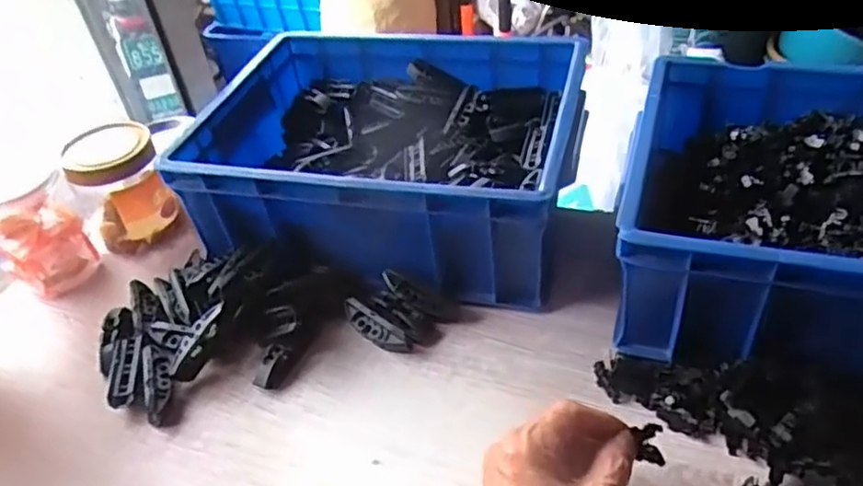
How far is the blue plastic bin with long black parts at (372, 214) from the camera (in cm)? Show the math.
Edge pixels: (158, 160), (571, 160)
Real size ≈ 39.9 cm
Size in pixels = 571 - 158 = 413 px
Focal length ≈ 670 px
Depth = focal length × real size / size in pixels = 670 × 39.9 / 413 = 64.7 cm
